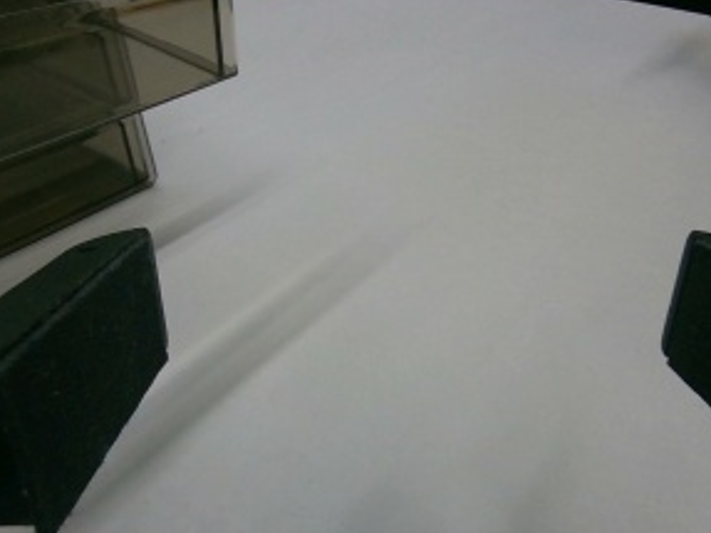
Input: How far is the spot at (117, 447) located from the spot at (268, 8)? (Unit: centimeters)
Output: 43.4 centimeters.
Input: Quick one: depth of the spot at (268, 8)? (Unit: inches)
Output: 19.0 inches.
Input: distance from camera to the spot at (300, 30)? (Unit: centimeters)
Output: 43.9 centimeters.
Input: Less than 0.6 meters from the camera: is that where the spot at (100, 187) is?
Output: Yes.
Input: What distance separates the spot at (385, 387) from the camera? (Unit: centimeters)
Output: 16.7 centimeters.
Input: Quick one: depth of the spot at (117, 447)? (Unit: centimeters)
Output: 15.1 centimeters.
